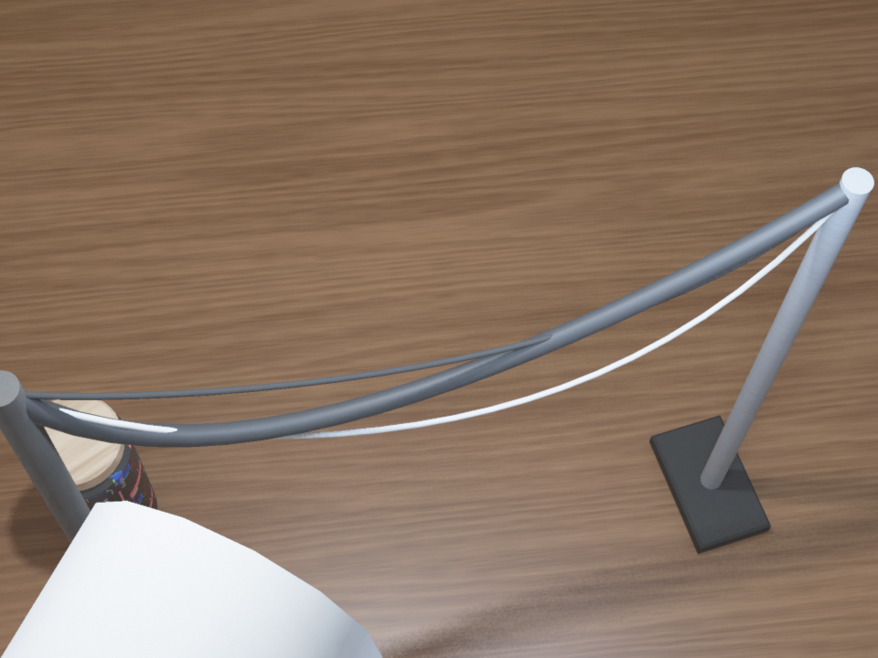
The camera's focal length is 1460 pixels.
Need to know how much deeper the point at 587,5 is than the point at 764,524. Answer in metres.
Approx. 0.237 m.
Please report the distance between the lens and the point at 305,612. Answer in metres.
Approx. 0.409 m.
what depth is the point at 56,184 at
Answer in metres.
Approx. 1.190 m.
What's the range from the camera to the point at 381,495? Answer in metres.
Approx. 1.069 m.
